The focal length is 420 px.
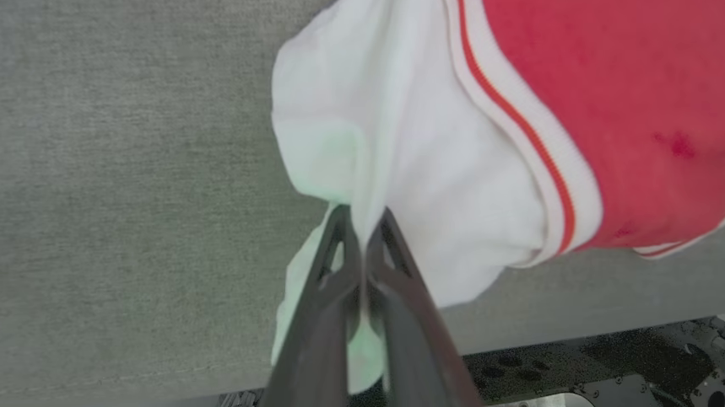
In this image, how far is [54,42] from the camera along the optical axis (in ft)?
0.399

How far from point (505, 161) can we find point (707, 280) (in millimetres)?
133

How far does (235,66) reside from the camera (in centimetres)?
13.1

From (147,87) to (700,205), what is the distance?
20.7 cm

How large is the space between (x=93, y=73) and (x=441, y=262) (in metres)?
0.124

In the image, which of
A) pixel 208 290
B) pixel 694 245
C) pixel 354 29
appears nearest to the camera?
pixel 354 29

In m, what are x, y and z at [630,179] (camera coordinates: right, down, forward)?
(0.094, -0.008, 0.145)

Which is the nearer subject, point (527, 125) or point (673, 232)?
point (527, 125)

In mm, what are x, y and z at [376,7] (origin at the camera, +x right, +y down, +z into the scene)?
(4, -61, 123)

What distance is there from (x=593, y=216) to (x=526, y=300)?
49 mm

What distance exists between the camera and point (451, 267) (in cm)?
13.3

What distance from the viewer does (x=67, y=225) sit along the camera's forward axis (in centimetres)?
13.5

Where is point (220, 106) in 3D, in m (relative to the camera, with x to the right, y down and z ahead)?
(-0.047, -0.032, 0.133)

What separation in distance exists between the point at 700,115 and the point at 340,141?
14.2 centimetres

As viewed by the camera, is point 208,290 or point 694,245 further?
point 694,245

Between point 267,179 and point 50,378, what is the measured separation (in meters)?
0.103

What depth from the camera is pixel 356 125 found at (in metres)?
0.112

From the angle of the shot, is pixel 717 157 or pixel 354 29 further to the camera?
pixel 717 157

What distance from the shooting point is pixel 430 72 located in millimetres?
125

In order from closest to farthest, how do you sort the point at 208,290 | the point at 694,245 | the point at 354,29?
the point at 354,29, the point at 208,290, the point at 694,245

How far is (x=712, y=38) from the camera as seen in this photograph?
14.8 cm

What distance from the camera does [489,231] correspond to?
5.25 inches

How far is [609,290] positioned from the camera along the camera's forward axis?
18.0cm
